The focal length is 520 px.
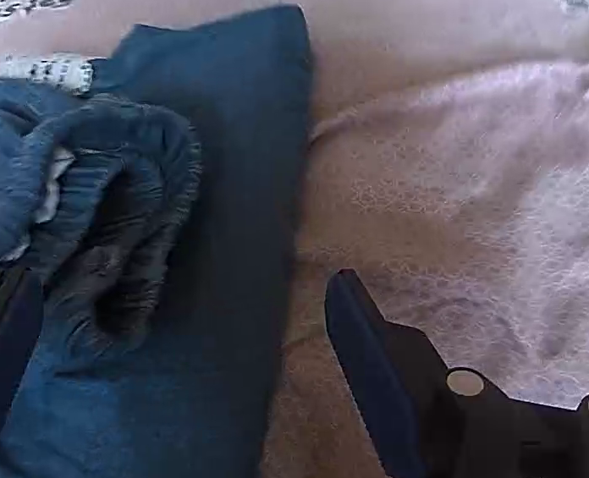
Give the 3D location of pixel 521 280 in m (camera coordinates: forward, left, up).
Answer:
(0.161, -0.076, -0.016)

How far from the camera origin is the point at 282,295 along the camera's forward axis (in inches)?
6.71

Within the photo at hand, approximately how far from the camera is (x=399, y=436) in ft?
0.269

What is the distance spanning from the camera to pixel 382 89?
0.221m

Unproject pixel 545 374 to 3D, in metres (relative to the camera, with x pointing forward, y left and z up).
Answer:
(0.146, -0.080, -0.045)

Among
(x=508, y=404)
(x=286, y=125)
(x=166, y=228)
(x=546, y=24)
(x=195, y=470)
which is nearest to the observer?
(x=508, y=404)

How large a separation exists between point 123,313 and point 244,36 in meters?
0.129

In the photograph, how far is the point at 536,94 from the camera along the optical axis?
20.0 centimetres

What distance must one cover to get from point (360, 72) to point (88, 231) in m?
0.141

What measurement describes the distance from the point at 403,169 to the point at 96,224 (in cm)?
11.4

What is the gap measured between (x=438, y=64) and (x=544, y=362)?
14.2 centimetres

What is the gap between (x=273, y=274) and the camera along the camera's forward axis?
0.172 m

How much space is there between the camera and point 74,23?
0.315 metres

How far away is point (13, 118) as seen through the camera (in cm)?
19.8

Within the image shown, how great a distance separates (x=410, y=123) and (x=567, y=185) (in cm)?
7.0

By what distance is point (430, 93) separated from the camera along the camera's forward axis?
8.19 inches

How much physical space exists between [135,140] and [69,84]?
0.269 feet

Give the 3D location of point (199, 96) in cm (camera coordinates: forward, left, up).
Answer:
(20.8, 3.9, 5.9)

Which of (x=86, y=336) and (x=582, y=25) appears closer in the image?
(x=86, y=336)

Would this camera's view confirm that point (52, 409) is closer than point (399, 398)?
No

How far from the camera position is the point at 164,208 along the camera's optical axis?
0.176 m

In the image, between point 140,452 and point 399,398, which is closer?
point 399,398

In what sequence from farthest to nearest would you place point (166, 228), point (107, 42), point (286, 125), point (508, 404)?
1. point (107, 42)
2. point (286, 125)
3. point (166, 228)
4. point (508, 404)
